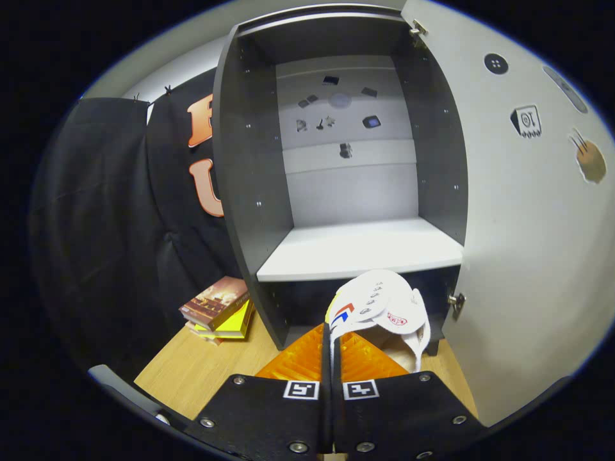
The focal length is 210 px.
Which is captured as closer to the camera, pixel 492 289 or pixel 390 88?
pixel 492 289

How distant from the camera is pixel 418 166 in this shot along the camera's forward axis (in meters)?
0.448

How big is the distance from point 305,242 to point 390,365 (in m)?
0.343

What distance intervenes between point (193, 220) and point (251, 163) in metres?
0.728

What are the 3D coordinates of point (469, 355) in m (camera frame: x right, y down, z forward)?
(0.241, 0.220, 0.191)

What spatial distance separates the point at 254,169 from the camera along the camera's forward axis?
34.3cm

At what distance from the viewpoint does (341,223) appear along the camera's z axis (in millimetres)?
542

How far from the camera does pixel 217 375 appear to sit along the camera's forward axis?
0.373 m

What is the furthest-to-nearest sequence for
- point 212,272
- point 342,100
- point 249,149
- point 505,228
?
point 212,272 > point 342,100 > point 249,149 > point 505,228

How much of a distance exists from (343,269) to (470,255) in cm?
18.9

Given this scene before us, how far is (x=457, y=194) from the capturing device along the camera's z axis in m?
0.287

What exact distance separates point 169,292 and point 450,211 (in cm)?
112.9

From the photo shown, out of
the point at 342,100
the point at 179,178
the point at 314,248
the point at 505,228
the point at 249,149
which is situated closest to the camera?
the point at 505,228

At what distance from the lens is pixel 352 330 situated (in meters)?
0.123

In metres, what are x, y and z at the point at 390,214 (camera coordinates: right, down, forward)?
(0.213, -0.050, 0.512)

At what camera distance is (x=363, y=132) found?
0.461 m

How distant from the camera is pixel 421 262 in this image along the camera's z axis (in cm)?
26.7

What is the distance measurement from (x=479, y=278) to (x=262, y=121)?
19.74 inches

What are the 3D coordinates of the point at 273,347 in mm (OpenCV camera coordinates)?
(-100, 355, 476)

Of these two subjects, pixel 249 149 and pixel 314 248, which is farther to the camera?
pixel 314 248

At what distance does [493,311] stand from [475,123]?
0.273 meters

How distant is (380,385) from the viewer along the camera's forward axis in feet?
0.187

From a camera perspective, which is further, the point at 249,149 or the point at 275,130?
the point at 275,130
